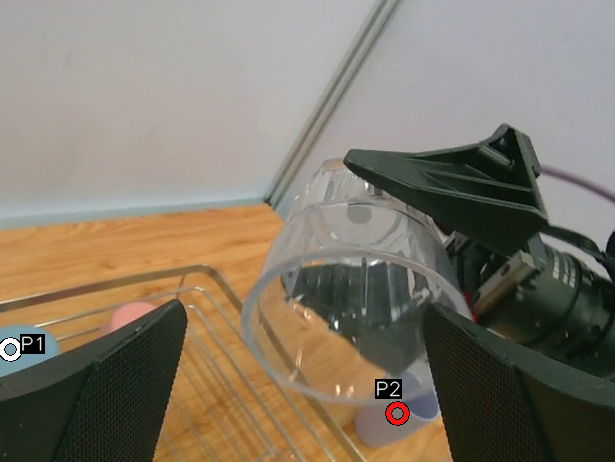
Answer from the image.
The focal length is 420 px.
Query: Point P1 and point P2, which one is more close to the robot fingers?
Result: Point P1
